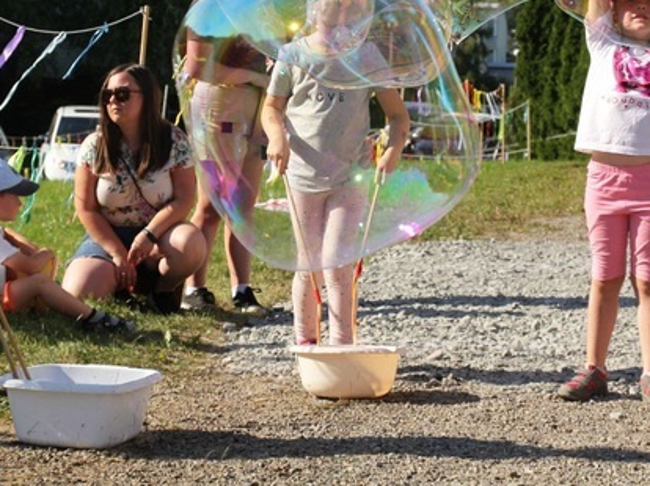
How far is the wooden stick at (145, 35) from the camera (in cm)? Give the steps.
Edges: (146, 5), (144, 65)
Real size ≈ 33.3 cm
Size in the image = √((146 − 144)² + (65 − 5)²) = 60 px
Focal length ≈ 1410 px
Distance = focal length × real size ÷ size in the image = 1410 × 33.3 ÷ 60 = 782.5 cm
